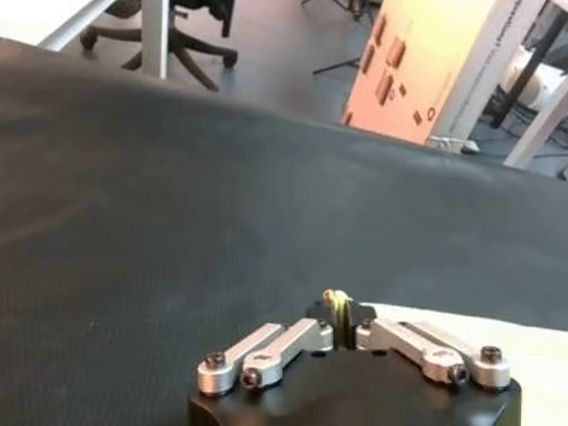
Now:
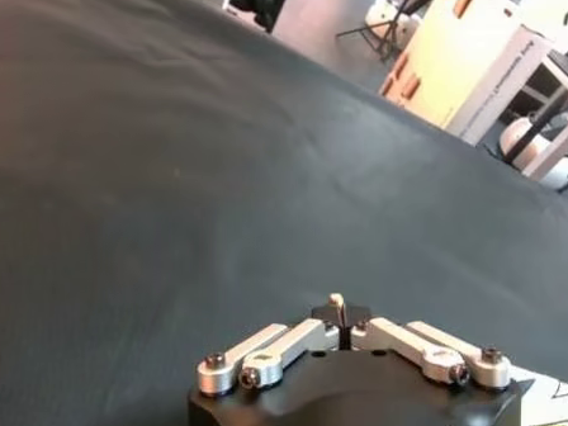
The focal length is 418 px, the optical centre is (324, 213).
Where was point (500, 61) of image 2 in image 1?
[497, 9]
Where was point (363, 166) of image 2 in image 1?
[385, 288]
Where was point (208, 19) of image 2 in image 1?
[118, 99]
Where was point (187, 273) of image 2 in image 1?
out of view
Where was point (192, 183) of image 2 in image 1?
out of view
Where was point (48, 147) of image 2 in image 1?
out of view
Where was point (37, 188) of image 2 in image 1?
out of view
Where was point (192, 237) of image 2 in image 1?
out of view
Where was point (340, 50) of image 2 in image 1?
[309, 18]
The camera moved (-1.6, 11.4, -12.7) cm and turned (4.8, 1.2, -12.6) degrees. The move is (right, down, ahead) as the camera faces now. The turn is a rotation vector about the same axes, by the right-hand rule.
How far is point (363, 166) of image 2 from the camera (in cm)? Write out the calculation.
In image 1: (385, 288)
Lens distortion: small
Without the rotation = (385, 288) rotated by (-4.8, -1.2, 12.6) degrees = (355, 335)
Parallax in y = 335 - 166 = 169 px
Pixels from centre = 335 - 213 = 122 px
Depth = (focal length × move down - pixels from centre × move ahead) / parallax = (418 × 11.4 - 122 × (-12.7)) / 169 = (4765.2 - (-1549.4)) / 169 = 6314.6 / 169 = 37.4 cm
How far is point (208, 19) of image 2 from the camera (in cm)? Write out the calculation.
In image 1: (118, 99)
Lens distortion: small
Without the rotation = (118, 99) rotated by (-4.8, -1.2, 12.6) degrees = (138, 92)
Parallax in y = 92 - 19 = 73 px
Pixels from centre = 92 - 213 = -121 px
Depth = (focal length × move down - pixels from centre × move ahead) / parallax = (418 × 11.4 - (-121) × (-12.7)) / 73 = (4765.2 - 1536.7) / 73 = 3228.5 / 73 = 44.2 cm
